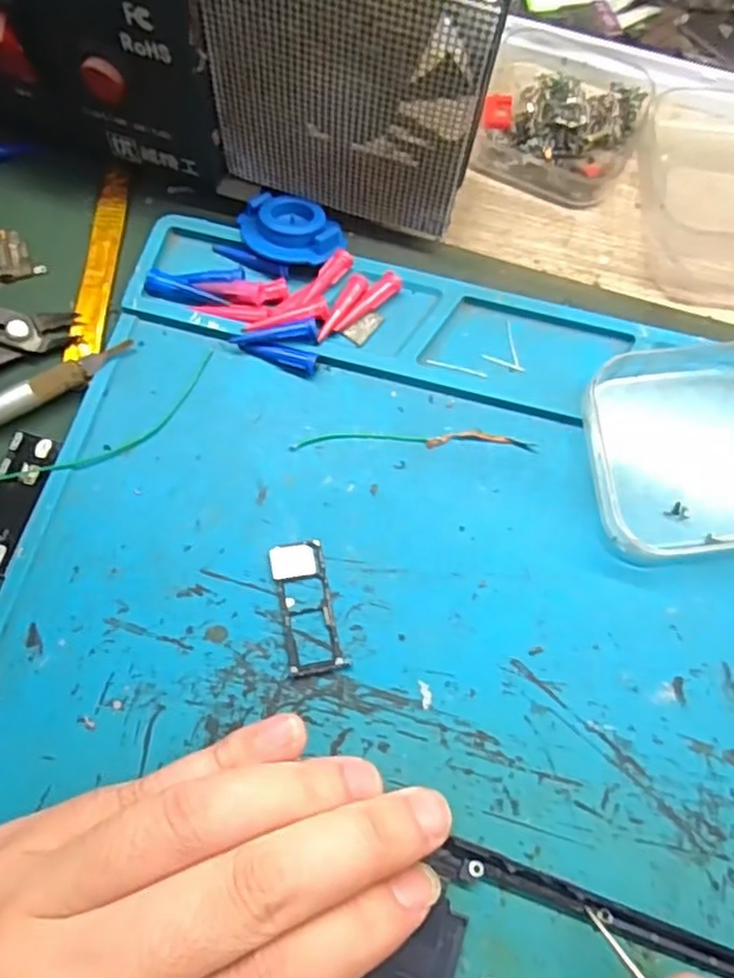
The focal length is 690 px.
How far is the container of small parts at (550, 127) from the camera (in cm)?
25.7
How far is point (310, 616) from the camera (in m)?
0.20
